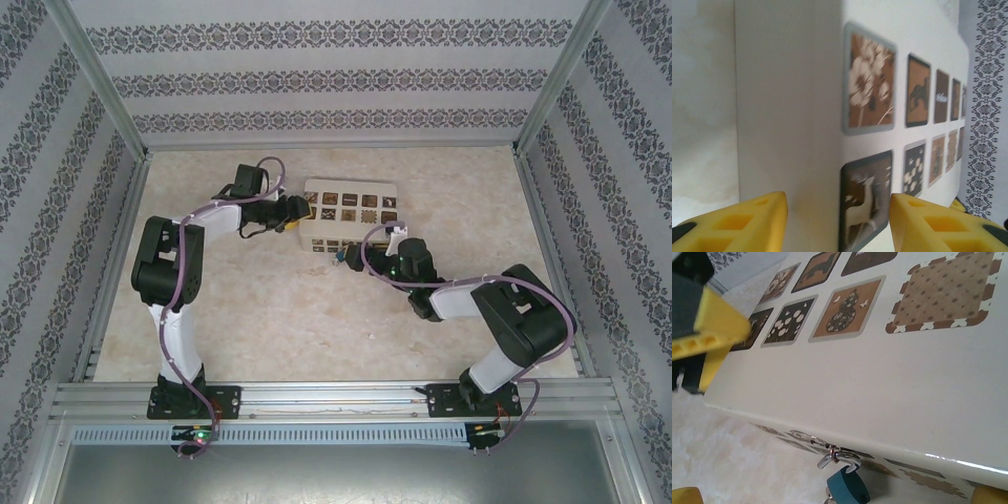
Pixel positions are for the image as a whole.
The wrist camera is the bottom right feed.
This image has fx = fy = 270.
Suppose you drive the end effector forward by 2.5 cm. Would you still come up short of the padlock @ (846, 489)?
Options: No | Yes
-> Yes
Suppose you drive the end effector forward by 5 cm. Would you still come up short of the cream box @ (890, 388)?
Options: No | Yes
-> No
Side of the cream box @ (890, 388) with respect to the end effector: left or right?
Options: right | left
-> right
